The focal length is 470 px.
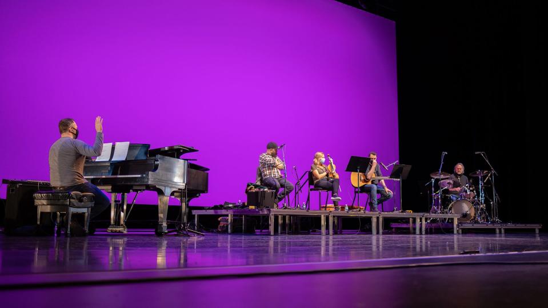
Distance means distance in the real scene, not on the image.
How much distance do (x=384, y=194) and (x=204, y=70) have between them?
345 centimetres

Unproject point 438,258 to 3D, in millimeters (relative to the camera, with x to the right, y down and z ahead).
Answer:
(604, 384, 1721)

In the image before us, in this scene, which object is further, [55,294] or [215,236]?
[215,236]

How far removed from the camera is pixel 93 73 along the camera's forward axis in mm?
6102

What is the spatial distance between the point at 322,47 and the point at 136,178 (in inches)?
205

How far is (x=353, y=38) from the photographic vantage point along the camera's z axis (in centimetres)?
898

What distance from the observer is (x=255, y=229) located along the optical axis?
7371mm

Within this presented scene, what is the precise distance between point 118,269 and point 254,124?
630cm

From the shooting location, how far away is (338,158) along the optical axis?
27.8 ft

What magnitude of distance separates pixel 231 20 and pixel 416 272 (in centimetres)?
651

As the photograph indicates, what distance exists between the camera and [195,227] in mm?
6047

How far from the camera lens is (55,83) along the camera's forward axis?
581 centimetres

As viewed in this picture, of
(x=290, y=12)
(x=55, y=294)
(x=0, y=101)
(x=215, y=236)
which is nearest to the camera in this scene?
(x=55, y=294)

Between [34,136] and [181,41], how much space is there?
2.46m

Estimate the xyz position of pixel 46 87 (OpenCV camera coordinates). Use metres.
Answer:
(-2.79, -0.81, 5.73)

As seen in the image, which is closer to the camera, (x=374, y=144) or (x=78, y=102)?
(x=78, y=102)

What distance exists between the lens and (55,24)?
19.3ft

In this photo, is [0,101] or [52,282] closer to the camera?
[52,282]

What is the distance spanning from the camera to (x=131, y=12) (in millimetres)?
6488

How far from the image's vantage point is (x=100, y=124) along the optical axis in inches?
158

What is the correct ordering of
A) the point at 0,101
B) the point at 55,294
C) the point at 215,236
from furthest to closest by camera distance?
1. the point at 0,101
2. the point at 215,236
3. the point at 55,294

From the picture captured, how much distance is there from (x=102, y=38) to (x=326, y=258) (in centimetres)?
551

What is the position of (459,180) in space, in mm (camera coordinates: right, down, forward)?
(3161, 449, 8008)
